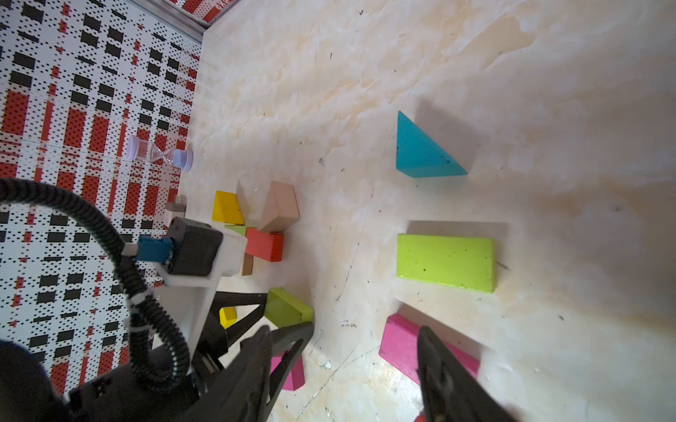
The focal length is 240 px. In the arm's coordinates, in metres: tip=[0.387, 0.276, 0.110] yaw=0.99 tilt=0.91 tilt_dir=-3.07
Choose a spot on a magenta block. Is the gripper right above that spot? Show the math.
Magenta block: at (397, 344)
Where the gripper would land: (426, 307)
Error right in the picture ≈ -0.017 m
Error up in the picture ≈ -0.023 m
Picture right, in the arm's axes = (cos(yaw), sin(yaw)) = (cos(0.99), sin(0.99)) = (0.549, 0.836)
Picture up, in the arm's axes = (-sin(yaw), cos(yaw)) = (-0.836, 0.549)
Move = error right · picture right + error up · picture up = -0.017 · (0.549, 0.836) + (-0.023) · (-0.836, 0.549) = (0.010, -0.027) m
Target = tip + move = (0.387, 0.276) + (0.010, -0.027) = (0.397, 0.249) m
Distance to move = √(0.010² + (-0.027)²) = 0.029 m
Lined up (within 0.02 m)? 0.029 ≥ 0.02, so no
